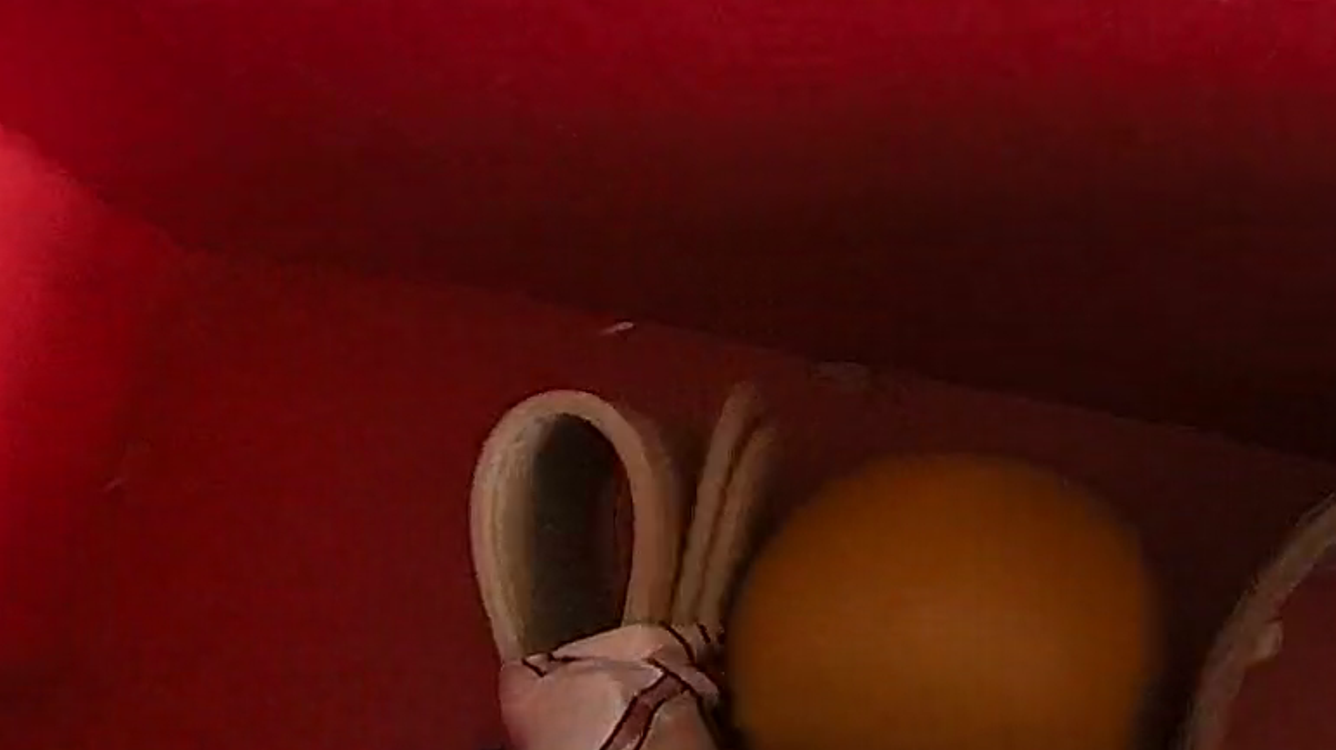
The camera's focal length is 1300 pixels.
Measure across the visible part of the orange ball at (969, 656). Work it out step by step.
Actual span ≈ 5.0 cm
Opposite edges: (747, 575), (1145, 720)
Span in pixels = √((1145 − 747)² + (720 − 575)²) = 424 px
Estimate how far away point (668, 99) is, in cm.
13.0
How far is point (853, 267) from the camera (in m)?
0.162
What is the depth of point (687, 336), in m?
0.216
